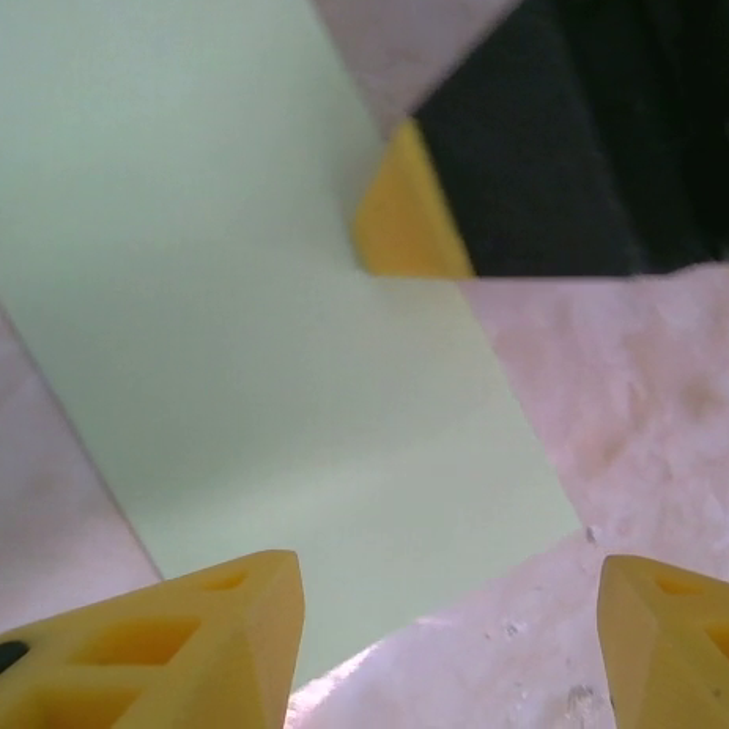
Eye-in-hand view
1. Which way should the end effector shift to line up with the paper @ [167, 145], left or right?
left
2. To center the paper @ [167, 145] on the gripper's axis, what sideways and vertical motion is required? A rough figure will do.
left: 3 in and up: 2 in
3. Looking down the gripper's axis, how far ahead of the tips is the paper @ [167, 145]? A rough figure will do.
around 4 in
